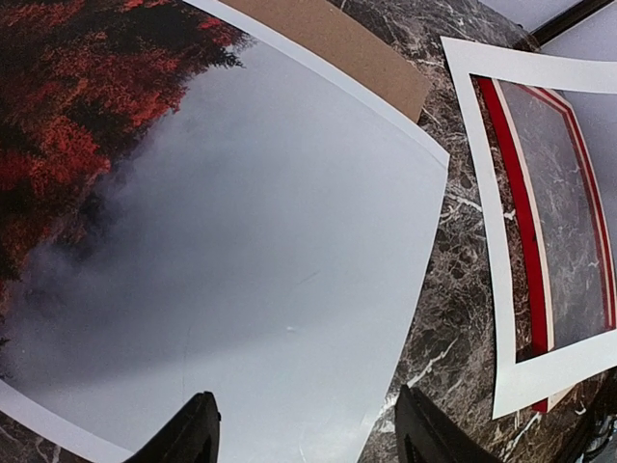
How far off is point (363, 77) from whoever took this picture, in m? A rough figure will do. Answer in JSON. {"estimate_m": 0.24}
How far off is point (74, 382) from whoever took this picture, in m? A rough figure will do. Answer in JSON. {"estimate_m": 0.13}
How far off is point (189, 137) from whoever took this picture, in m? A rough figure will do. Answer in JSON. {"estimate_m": 0.17}
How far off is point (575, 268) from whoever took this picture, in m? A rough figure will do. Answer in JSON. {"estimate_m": 0.35}
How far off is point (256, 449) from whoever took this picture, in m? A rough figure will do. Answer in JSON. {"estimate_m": 0.16}
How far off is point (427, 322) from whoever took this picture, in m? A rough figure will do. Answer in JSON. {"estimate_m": 0.22}
